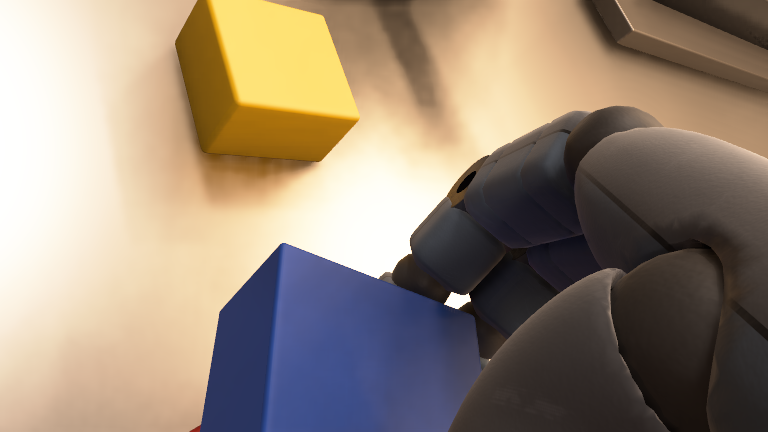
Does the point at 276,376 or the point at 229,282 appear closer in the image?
the point at 276,376

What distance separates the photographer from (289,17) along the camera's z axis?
0.247 m

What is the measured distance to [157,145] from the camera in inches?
8.70

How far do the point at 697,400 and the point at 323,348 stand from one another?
72 mm

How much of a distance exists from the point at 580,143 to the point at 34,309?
14.1 cm

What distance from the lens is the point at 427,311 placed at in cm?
14.5

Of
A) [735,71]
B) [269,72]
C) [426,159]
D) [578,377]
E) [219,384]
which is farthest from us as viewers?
[735,71]

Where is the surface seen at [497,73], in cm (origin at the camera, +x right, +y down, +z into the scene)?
(6.5, -8.1, 38.3)

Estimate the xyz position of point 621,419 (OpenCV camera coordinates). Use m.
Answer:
(0.024, 0.020, 0.067)

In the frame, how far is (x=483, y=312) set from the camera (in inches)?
6.10

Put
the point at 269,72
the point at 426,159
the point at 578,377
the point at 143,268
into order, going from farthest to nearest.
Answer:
the point at 426,159 → the point at 269,72 → the point at 143,268 → the point at 578,377

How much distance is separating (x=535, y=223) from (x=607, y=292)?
6.0 centimetres

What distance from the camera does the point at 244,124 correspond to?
0.221 m

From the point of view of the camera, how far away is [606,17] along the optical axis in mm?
509

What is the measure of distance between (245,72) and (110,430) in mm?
114

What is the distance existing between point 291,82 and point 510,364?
17.0 cm

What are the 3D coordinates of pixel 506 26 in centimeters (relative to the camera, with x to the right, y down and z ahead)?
(7.7, -11.9, 42.2)

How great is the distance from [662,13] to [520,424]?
0.561 meters

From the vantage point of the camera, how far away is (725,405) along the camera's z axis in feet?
0.194

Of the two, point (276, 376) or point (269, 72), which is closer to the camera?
point (276, 376)

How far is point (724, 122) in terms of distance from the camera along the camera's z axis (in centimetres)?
57.8

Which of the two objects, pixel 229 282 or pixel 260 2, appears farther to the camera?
pixel 260 2

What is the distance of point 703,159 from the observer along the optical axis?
84 mm
